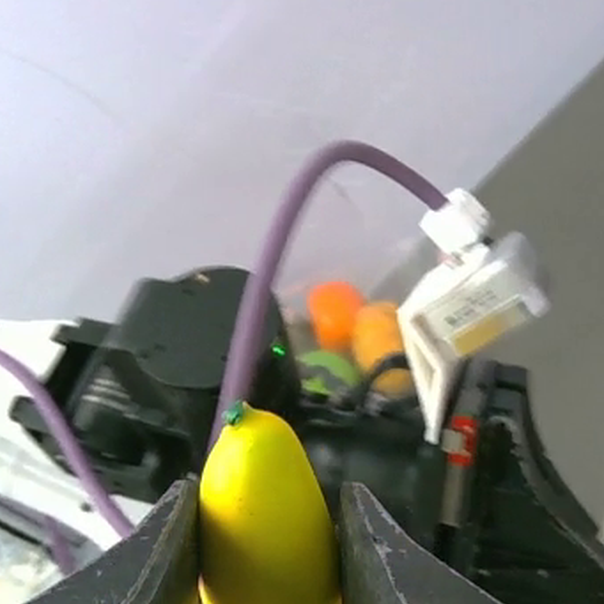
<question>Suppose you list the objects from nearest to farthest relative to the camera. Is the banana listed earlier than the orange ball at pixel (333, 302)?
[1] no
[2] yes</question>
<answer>2</answer>
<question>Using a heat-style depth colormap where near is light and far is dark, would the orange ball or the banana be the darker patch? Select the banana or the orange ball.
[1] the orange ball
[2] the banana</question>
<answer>1</answer>
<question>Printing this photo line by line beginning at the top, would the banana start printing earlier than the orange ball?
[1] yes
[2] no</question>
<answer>2</answer>
